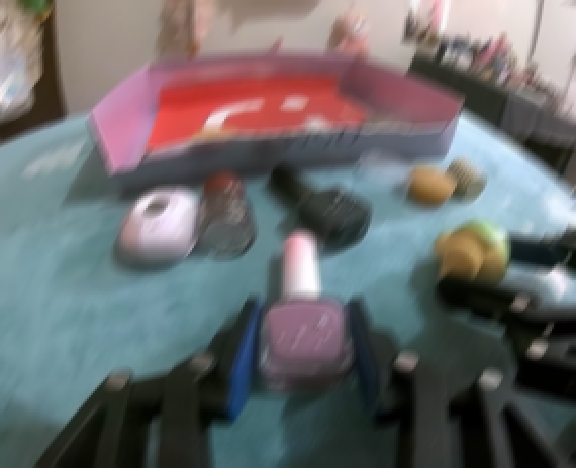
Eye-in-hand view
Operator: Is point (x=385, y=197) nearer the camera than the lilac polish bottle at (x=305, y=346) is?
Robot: nope
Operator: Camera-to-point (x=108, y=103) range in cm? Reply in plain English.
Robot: The distance from the camera to point (x=108, y=103) is 17.3cm.
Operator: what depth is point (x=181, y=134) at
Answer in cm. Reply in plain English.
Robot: Point (x=181, y=134) is at a depth of 26.7cm.
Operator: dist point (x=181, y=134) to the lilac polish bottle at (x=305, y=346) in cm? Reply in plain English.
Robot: Straight-line distance, point (x=181, y=134) to the lilac polish bottle at (x=305, y=346): 25.0cm.
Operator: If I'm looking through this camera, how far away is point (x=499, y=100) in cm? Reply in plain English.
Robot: By my estimate, point (x=499, y=100) is 82.4cm from the camera.
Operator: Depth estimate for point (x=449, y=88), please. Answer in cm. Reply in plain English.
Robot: The camera is separated from point (x=449, y=88) by 107.4cm.
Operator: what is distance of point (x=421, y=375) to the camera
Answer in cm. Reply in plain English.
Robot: By my estimate, point (x=421, y=375) is 6.6cm from the camera.
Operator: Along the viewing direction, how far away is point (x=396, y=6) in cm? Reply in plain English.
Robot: The distance from the camera to point (x=396, y=6) is 104.8cm.
